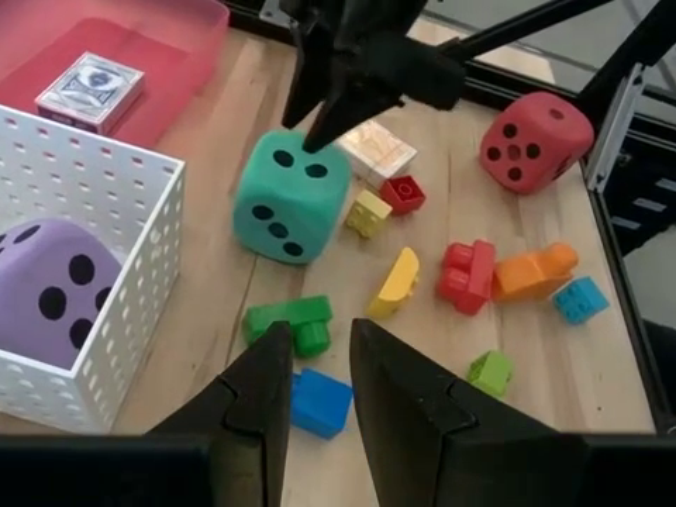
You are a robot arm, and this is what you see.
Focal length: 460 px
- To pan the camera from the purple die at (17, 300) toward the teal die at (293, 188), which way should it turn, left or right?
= right
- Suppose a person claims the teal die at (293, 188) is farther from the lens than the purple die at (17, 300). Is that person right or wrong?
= right
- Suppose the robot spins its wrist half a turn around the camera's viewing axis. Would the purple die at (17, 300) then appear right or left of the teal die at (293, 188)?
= right
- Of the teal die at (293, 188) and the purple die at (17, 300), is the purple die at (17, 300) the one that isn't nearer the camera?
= no
